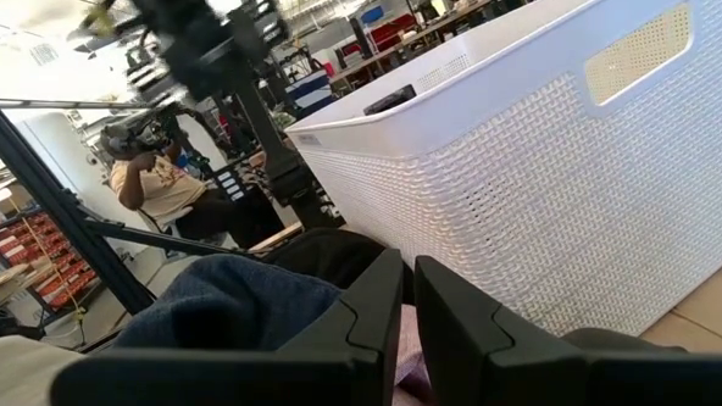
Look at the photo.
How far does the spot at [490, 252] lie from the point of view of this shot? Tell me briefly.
Relative to the camera, the spot at [490, 252] sits at a depth of 21.8 cm.
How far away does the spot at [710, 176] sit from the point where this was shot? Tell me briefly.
The distance between the lens and the spot at [710, 176] is 24.9 cm.
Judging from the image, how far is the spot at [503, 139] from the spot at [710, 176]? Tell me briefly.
Going straight from the spot at [503, 139] to the spot at [710, 176] covers 16.4 cm.
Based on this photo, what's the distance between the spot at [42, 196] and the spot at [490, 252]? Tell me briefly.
The distance separating the spot at [42, 196] and the spot at [490, 252] is roughly 77.2 cm.
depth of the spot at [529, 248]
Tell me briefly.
Relative to the camera, the spot at [529, 248] sits at a depth of 22.2 cm.
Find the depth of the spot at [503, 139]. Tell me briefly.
The camera is separated from the spot at [503, 139] by 19.9 cm.
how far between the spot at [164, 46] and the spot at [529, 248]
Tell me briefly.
Between the spot at [164, 46] and the spot at [529, 248], the distance is 41.0 cm.
